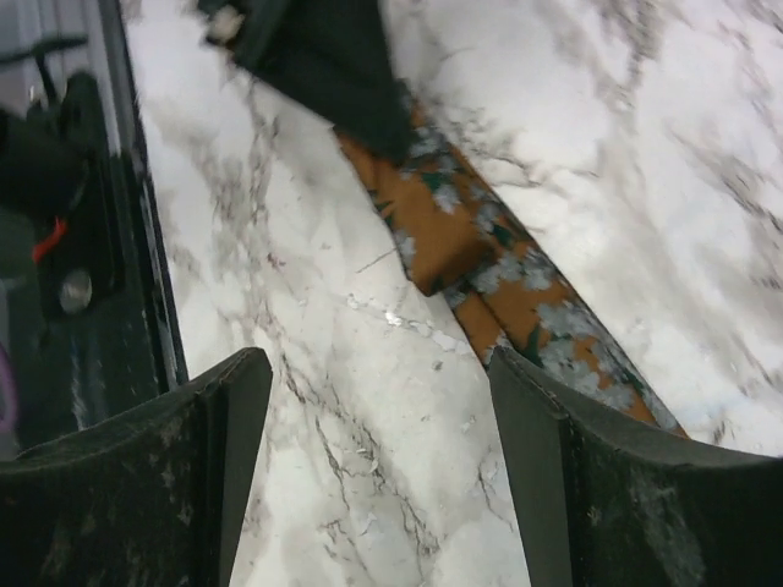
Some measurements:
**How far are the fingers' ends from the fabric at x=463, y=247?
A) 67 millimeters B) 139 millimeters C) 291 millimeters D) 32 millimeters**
A

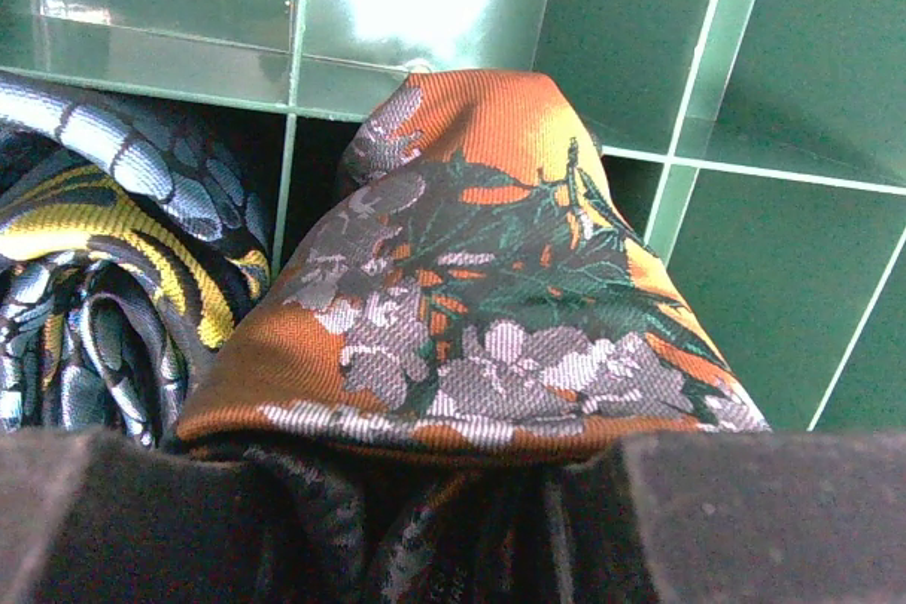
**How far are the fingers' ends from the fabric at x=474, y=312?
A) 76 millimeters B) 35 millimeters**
A

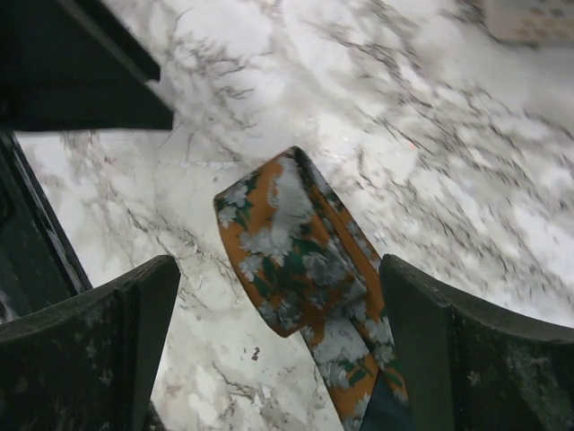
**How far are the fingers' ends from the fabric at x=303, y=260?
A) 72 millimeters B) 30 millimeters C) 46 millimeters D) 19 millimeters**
C

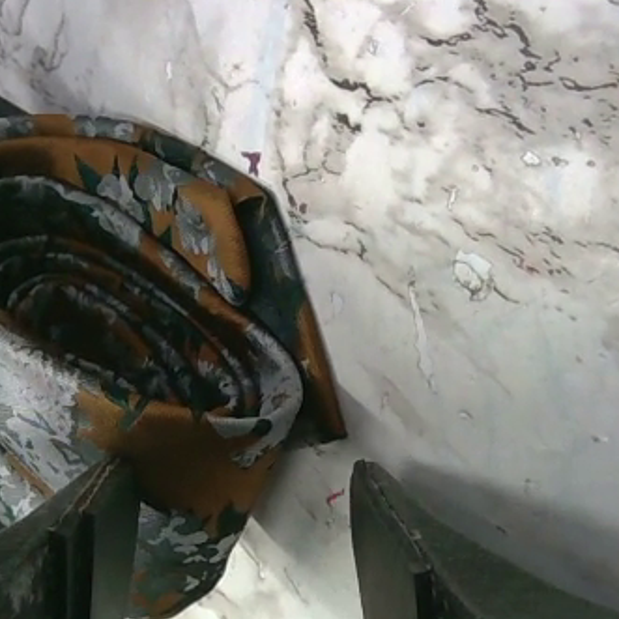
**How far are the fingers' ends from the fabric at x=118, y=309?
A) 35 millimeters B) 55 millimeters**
B

